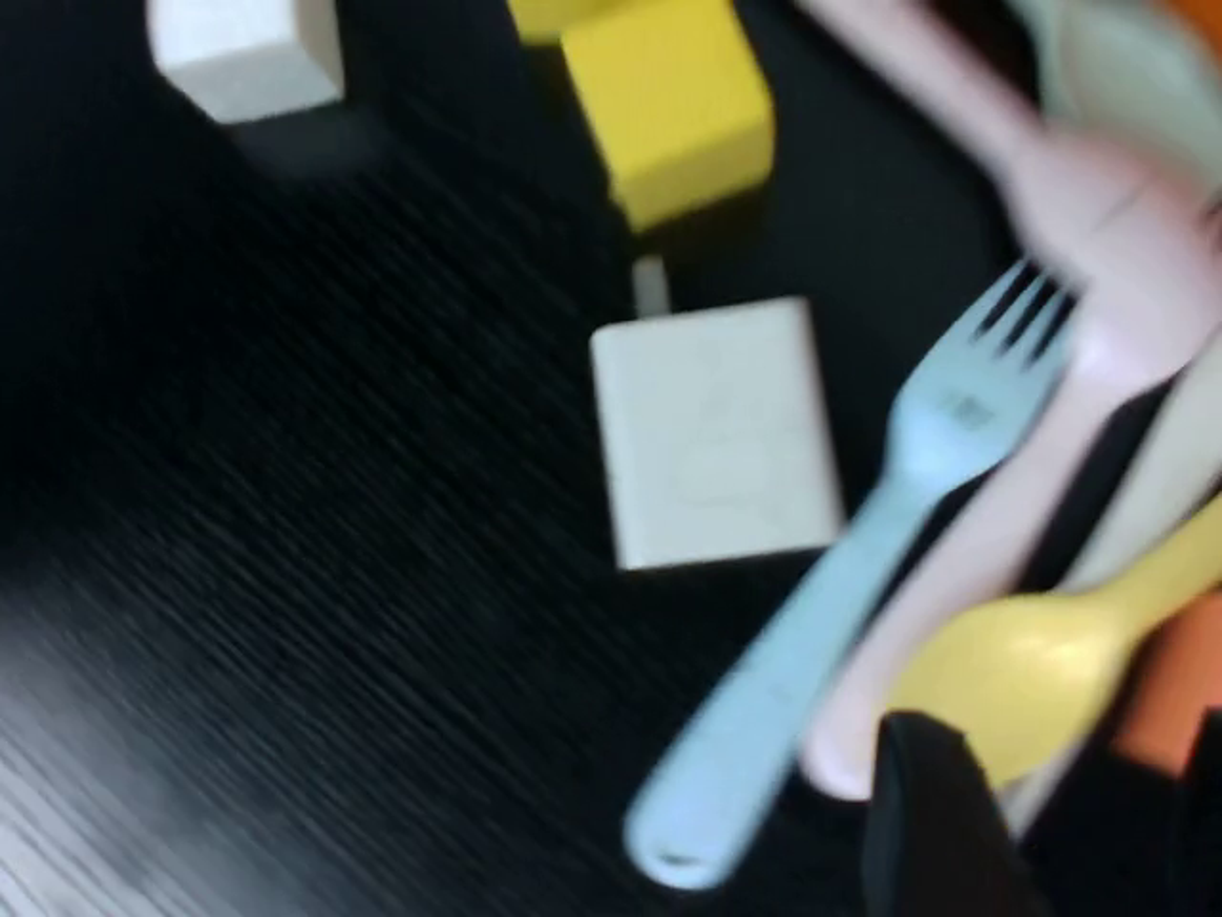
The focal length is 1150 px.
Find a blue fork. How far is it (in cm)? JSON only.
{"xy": [839, 593], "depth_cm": 25.2}
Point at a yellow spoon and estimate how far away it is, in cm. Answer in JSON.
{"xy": [1012, 671], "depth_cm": 23.6}
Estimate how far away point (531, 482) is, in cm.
27.1
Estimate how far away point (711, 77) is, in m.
0.250
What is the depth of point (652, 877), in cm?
25.4
